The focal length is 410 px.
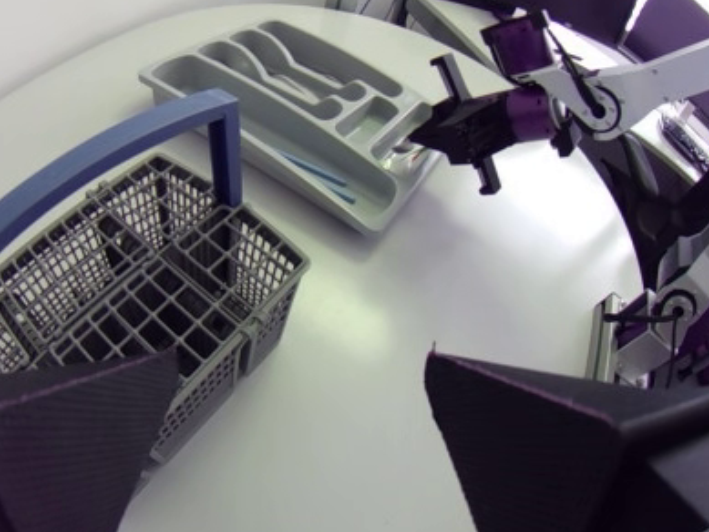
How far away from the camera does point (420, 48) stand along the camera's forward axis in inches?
31.22

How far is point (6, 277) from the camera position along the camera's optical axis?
0.191m

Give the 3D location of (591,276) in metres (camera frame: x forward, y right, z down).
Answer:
(0.522, 0.340, 0.016)

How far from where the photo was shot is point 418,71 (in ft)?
2.347

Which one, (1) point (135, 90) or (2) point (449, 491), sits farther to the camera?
(1) point (135, 90)

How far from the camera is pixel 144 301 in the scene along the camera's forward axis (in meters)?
0.217

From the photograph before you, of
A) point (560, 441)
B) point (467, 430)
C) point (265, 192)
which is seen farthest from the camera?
point (265, 192)

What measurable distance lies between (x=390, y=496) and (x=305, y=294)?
197 mm

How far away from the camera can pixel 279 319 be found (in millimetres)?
294

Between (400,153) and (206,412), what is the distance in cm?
40.3

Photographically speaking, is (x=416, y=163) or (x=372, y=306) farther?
(x=416, y=163)

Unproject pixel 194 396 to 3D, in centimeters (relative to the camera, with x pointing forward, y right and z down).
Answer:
(22.2, -9.3, 7.8)

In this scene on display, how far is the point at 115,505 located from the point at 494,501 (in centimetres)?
7.8

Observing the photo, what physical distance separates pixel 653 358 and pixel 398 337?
298mm

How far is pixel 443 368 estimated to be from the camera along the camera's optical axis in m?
0.098

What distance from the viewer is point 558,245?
534 millimetres

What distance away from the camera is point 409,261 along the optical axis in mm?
440

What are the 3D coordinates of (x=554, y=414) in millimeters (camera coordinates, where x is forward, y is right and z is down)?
(57, 32, 23)

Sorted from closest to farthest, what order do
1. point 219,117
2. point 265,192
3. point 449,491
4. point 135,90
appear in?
1. point 219,117
2. point 449,491
3. point 265,192
4. point 135,90

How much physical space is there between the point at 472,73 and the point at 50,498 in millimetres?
920

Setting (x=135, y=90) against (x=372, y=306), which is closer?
(x=372, y=306)

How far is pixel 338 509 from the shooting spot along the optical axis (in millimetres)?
282

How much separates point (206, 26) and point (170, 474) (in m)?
0.721
